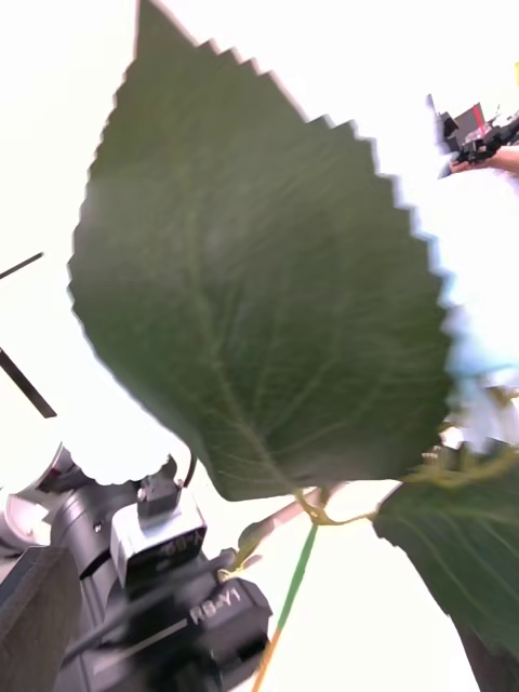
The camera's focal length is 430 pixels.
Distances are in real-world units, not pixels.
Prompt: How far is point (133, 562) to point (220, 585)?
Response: roughly 71 mm

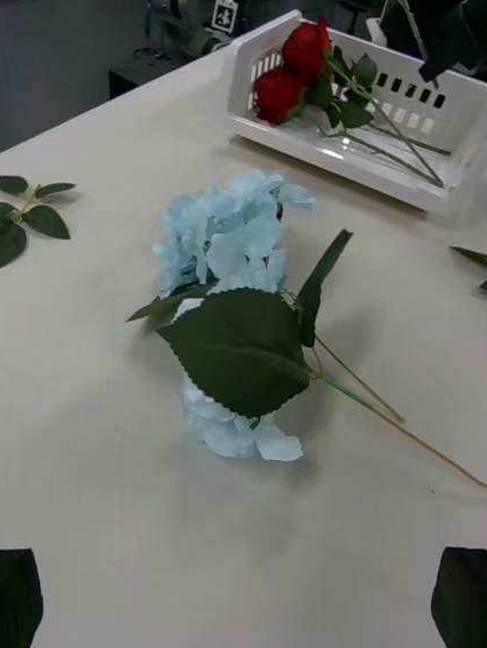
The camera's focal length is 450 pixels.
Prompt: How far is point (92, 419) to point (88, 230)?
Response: roughly 229 mm

